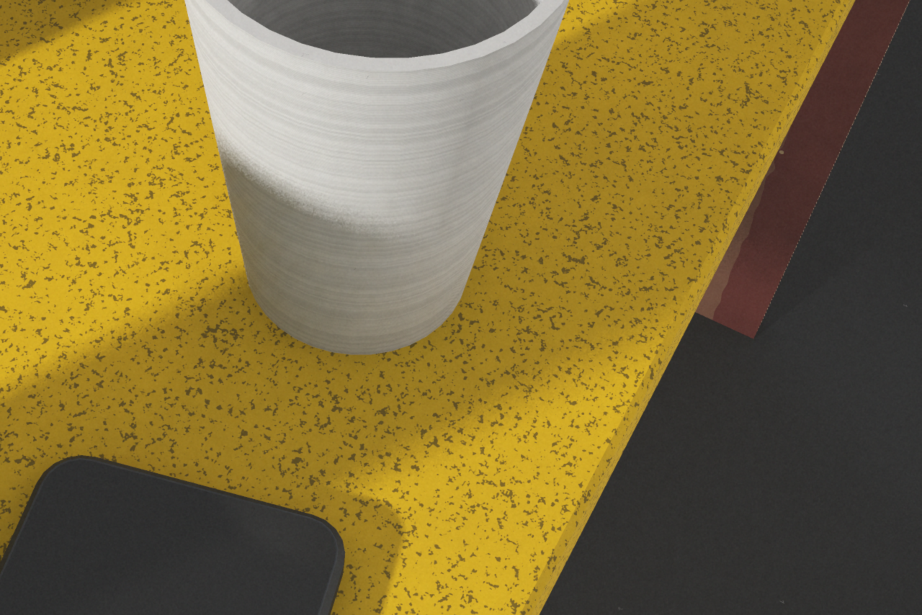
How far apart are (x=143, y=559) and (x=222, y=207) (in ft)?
0.327

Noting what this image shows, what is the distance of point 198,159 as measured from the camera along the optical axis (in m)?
0.395

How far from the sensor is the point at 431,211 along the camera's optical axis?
315mm

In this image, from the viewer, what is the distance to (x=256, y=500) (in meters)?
0.336

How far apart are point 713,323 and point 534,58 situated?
1.028 metres

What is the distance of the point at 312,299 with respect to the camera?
13.61 inches

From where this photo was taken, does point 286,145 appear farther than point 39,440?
No

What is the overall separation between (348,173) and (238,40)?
3.6 centimetres

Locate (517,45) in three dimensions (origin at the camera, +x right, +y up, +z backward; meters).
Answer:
(0.010, 0.047, -0.277)

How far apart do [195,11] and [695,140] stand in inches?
6.72

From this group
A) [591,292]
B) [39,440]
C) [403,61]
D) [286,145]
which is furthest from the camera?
[591,292]

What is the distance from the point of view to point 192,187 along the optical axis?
0.390 metres

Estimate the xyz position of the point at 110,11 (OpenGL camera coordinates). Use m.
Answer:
(-0.094, 0.080, -0.420)

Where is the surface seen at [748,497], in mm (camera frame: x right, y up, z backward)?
(223, -147, -1208)

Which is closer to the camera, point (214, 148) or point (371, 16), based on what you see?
point (371, 16)

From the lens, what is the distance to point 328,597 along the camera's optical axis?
32.4 centimetres

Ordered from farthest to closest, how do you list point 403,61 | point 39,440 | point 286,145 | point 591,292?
point 591,292, point 39,440, point 286,145, point 403,61

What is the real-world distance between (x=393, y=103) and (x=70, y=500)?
117 millimetres

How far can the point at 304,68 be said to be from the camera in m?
0.271

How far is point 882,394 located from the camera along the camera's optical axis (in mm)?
1273

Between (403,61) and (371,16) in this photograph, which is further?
(371,16)

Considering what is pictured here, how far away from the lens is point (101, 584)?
1.052 ft

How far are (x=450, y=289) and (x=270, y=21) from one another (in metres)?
0.072
